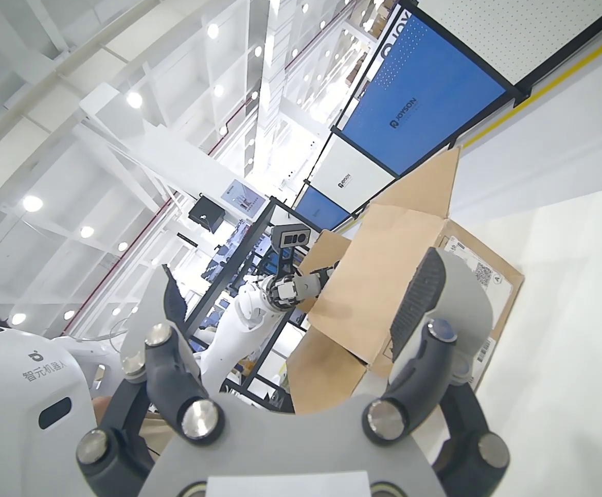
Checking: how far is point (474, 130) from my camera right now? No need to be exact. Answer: 86 in
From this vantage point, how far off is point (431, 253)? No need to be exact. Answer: 4 in
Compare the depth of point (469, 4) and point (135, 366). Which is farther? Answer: point (469, 4)
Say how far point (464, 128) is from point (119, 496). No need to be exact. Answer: 114 in
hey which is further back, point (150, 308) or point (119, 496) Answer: point (150, 308)
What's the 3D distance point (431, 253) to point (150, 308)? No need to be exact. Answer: 4 in
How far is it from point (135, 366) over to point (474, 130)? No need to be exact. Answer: 114 in
